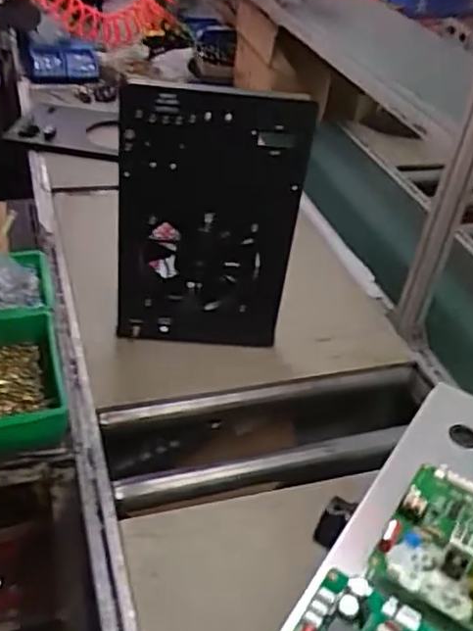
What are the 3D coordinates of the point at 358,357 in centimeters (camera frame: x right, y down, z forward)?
(23.6, 8.0, 127.6)

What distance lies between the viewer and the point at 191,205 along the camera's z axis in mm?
1030

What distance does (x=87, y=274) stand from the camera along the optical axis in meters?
1.389

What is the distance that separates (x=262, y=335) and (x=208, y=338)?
0.326 ft

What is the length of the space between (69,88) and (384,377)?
4.463ft

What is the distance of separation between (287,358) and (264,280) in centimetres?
19.0

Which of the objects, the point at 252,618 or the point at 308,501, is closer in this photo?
the point at 252,618

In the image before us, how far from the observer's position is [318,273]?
1377mm

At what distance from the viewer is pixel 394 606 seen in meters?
0.485

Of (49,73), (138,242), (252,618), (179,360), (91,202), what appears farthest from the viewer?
(49,73)

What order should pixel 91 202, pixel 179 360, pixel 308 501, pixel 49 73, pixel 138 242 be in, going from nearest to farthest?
pixel 308 501 < pixel 138 242 < pixel 179 360 < pixel 91 202 < pixel 49 73

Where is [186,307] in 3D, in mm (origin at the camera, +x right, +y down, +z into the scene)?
(-89, -15, 1165)

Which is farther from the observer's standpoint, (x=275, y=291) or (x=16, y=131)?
(x=16, y=131)

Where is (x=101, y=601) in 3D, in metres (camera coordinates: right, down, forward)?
(-0.167, 0.352, 0.820)

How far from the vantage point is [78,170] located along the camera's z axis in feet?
5.488

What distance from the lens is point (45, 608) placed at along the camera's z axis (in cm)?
118.7

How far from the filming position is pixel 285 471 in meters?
1.034

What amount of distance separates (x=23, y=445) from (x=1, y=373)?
0.546 feet

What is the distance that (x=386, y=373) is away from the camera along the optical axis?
1248mm

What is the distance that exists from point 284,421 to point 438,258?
1.393 feet

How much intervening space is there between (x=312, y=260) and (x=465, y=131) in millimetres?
411

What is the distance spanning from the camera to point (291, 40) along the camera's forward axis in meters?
1.814

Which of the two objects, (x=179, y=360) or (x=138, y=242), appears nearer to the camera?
(x=138, y=242)
